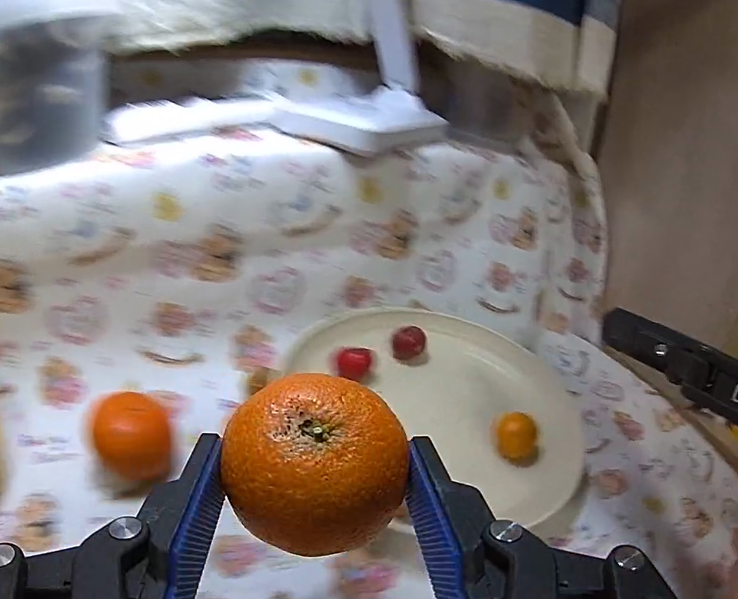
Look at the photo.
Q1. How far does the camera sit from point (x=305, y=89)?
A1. The range from the camera to point (x=305, y=89) is 13.7 in.

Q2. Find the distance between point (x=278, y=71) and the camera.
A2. The distance from the camera to point (x=278, y=71) is 13.0 in.

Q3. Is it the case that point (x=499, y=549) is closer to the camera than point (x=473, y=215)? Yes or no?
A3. yes

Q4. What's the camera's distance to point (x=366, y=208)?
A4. From the viewpoint of this photo, point (x=366, y=208) is 11.8 in away.

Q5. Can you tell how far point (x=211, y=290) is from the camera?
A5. Seen from the camera, point (x=211, y=290) lies at a depth of 10.4 in.

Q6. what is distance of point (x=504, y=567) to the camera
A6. Along the camera's viewing axis, point (x=504, y=567) is 2.6 in out.

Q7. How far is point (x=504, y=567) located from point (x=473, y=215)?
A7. The distance of point (x=504, y=567) from point (x=473, y=215) is about 12.5 in.

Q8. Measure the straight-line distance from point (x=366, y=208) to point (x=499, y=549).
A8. The distance of point (x=366, y=208) from point (x=499, y=549) is about 10.0 in.

